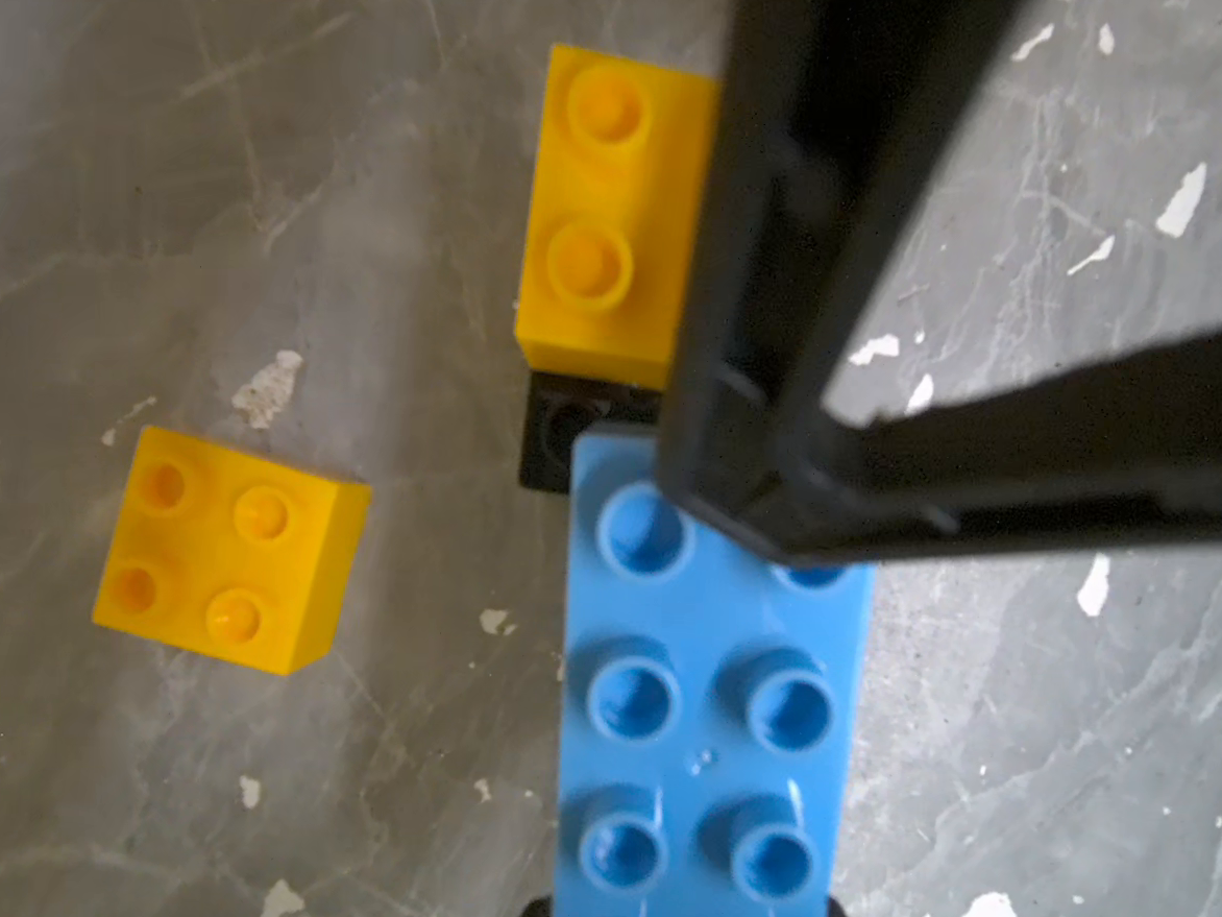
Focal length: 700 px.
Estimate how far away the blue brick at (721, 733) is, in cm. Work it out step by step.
Real span ≈ 3.1 cm
Opposite edges: (561, 726), (850, 740)
Span in pixels = √((850 − 561)² + (740 − 726)²) = 289 px
Depth = focal length × real span / span in pixels = 700 × 3.1 / 289 = 7.5 cm
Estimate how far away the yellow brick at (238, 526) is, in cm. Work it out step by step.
Real span ≈ 3.1 cm
Opposite edges: (204, 654), (257, 458)
Span in pixels = √((257 − 204)² + (654 − 458)²) = 203 px
Depth = focal length × real span / span in pixels = 700 × 3.1 / 203 = 10.7 cm
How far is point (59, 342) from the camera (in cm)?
12.7
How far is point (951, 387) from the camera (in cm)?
14.5
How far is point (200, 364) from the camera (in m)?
0.130
